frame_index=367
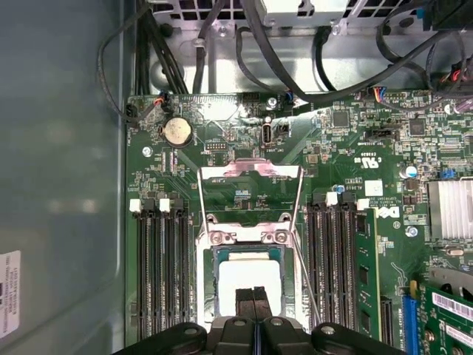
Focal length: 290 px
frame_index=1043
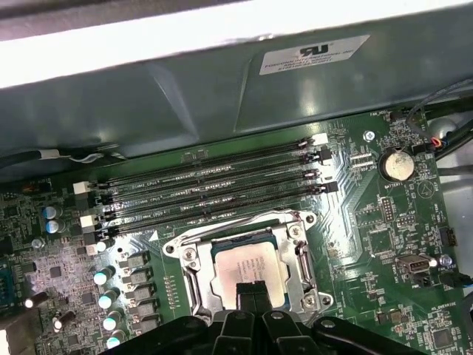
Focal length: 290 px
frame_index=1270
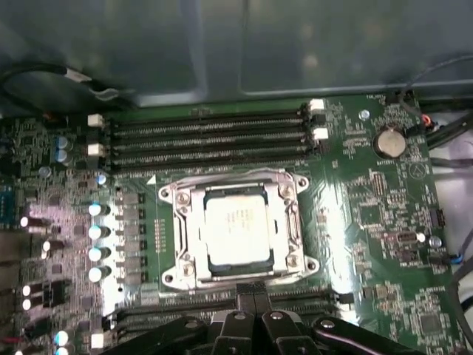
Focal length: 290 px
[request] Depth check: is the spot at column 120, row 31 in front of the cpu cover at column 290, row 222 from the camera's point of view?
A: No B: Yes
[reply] B
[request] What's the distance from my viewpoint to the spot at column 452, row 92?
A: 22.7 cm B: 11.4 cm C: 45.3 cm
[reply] A
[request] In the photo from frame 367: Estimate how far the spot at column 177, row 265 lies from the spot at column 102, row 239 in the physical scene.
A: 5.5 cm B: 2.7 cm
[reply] A
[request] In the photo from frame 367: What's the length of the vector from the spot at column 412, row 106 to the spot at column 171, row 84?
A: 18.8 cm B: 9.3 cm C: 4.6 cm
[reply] A
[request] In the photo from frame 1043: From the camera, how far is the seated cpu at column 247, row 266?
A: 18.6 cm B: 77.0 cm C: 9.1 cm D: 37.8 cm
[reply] A
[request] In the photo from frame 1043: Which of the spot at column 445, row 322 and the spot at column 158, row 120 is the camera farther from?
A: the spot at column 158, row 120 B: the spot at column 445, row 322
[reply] B
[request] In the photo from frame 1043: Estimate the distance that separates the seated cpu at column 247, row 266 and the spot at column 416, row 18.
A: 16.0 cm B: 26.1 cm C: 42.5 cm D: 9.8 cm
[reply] A
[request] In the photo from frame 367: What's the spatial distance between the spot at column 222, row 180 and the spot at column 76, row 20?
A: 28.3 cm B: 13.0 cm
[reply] B
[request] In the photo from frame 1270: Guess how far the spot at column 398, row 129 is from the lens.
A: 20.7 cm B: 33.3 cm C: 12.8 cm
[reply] A
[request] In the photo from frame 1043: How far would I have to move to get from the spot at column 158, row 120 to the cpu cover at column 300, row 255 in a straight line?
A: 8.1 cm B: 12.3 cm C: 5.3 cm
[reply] B
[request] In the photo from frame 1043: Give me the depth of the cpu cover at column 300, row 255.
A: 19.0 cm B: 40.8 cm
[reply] A
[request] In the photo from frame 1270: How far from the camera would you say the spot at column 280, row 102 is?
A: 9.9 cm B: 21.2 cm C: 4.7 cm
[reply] B
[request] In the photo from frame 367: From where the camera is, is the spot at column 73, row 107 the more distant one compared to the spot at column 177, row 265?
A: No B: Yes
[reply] A
